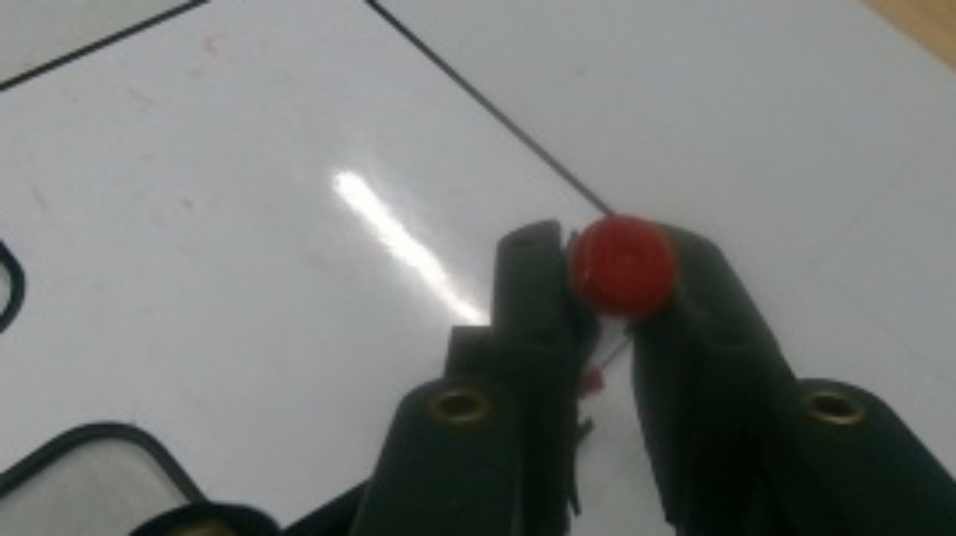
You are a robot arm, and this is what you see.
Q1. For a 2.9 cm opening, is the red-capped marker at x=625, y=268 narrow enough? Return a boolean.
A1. True

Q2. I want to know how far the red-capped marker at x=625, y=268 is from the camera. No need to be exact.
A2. The depth is 9 cm.

